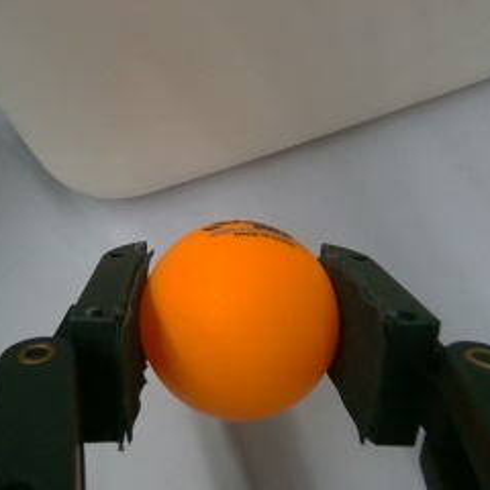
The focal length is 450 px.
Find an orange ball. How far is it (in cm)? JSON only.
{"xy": [239, 319], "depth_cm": 6.7}
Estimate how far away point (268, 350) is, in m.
0.067
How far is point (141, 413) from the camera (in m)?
0.137
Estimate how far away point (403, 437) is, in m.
0.069
